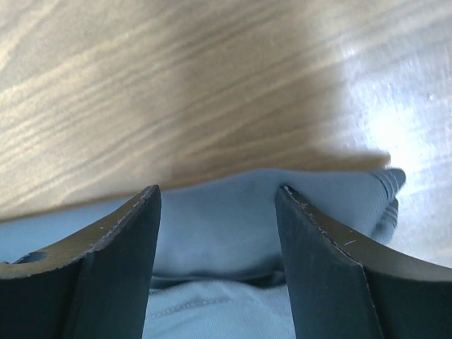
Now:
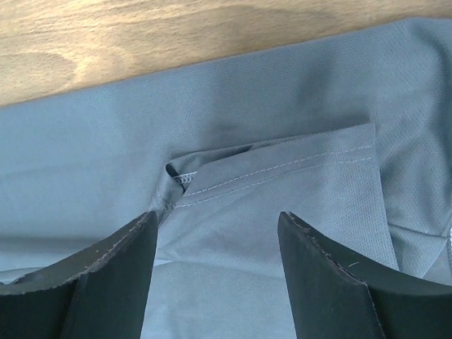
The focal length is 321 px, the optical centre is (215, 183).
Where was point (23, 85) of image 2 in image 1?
out of view
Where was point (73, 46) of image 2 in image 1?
out of view
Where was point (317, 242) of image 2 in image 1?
on the gripper
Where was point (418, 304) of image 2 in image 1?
on the gripper
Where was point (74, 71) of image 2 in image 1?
out of view
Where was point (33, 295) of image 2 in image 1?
on the gripper
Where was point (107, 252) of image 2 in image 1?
on the gripper
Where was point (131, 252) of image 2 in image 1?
on the gripper
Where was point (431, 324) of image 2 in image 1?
on the gripper
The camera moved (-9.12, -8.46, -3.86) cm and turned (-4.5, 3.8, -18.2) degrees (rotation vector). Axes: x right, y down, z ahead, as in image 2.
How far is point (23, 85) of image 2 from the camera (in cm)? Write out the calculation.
Same point in image 1: out of view, so can't triangulate
Depth ≈ 22.5 cm
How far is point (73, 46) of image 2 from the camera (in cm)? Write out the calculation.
Same point in image 1: out of view, so can't triangulate
Depth ≈ 20.6 cm
